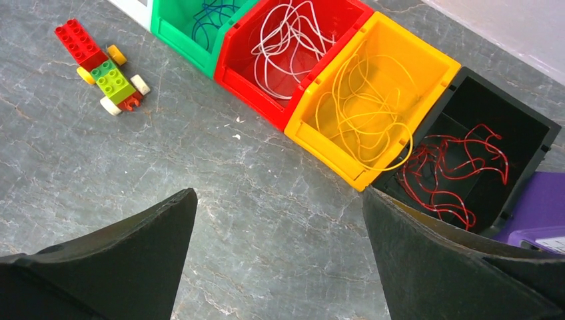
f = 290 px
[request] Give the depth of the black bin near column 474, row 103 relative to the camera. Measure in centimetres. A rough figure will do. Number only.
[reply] 35
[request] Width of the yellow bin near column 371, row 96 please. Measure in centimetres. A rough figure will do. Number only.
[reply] 12
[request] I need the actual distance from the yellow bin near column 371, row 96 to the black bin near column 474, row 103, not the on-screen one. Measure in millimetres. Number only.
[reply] 123
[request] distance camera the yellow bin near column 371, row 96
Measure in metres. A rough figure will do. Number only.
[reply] 0.40
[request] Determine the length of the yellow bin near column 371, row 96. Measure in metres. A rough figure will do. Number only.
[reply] 0.18
